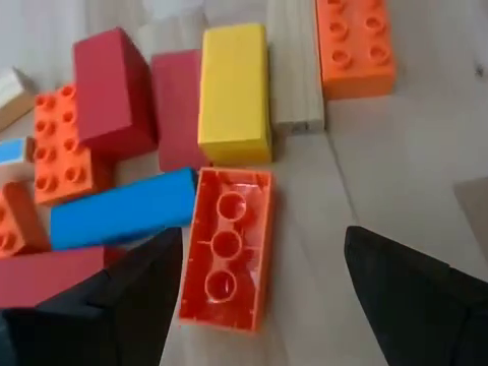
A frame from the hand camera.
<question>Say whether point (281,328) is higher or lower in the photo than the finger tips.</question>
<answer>lower</answer>
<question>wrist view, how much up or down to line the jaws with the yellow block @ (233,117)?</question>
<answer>up 0.03 m</answer>
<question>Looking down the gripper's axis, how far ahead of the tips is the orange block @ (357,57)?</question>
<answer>0.06 m</answer>
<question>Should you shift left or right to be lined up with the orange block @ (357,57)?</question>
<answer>right</answer>
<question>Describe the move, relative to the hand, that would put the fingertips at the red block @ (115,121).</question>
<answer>left 0.07 m, then up 0.03 m, then forward 0.06 m</answer>
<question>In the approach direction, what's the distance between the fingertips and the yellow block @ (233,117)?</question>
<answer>0.05 m</answer>
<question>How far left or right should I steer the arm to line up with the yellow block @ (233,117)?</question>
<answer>left 0.01 m</answer>
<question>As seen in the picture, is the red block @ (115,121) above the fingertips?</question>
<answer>yes</answer>
